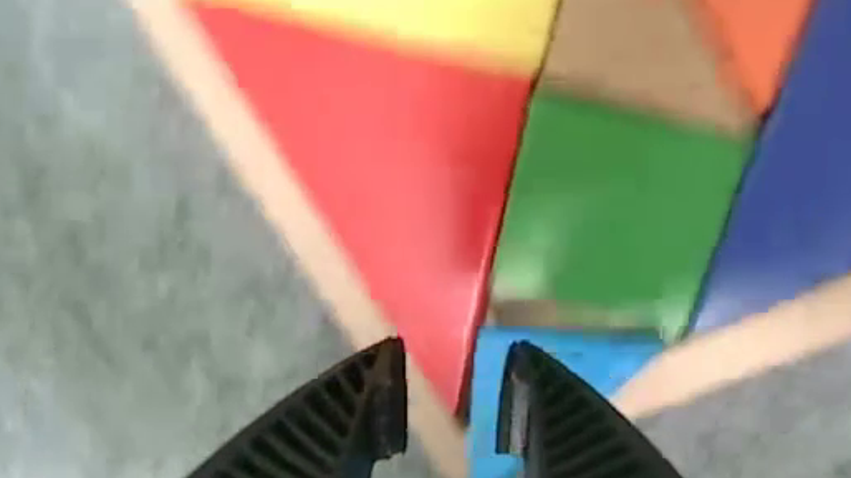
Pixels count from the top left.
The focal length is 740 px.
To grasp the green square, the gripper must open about 1.4 inches.
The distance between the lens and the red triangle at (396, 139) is 5.3 inches.
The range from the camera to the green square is 5.0 inches.
